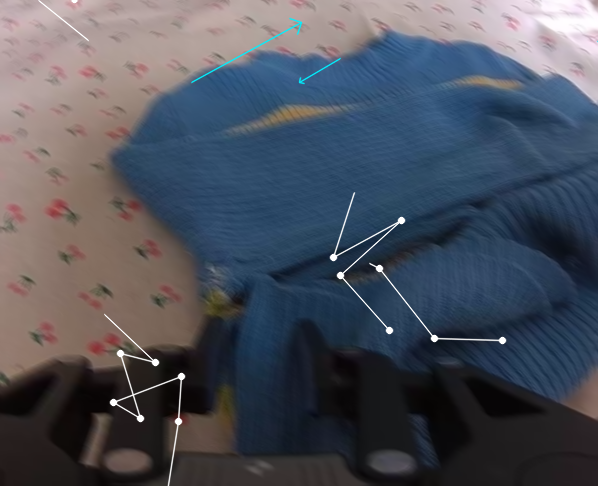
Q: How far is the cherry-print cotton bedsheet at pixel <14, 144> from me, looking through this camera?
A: 24.6 centimetres
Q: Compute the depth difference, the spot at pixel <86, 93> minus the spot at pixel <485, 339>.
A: 12.7 centimetres
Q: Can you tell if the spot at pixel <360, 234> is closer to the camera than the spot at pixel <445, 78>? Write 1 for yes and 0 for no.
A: 1
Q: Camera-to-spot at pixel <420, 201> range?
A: 20.6 centimetres
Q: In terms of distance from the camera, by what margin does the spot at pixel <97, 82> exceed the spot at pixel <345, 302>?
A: 13.0 centimetres
